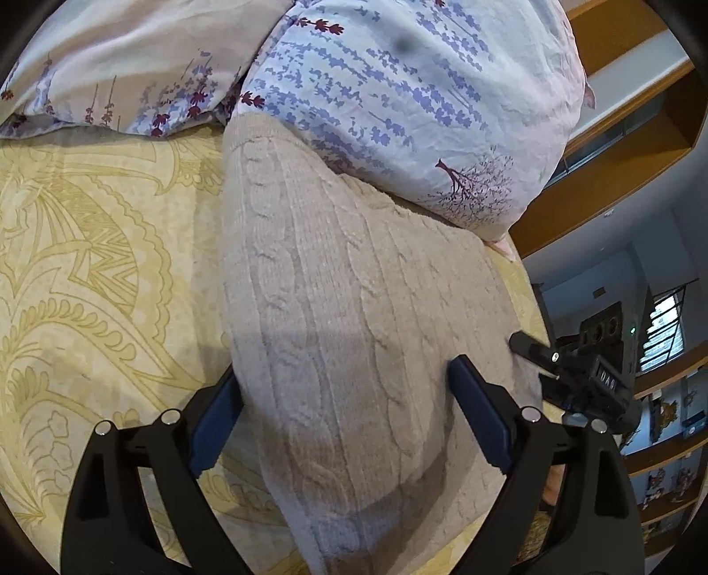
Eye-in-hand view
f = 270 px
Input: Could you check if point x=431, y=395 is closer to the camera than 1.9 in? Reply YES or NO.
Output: NO.
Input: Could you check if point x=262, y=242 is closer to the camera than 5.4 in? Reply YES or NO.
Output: YES.
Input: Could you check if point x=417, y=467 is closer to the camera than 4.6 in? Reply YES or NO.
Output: YES.
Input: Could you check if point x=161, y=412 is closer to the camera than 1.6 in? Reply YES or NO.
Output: NO.
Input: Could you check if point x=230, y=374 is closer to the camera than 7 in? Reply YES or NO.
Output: YES.
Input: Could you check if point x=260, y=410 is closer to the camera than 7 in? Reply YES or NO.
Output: YES.
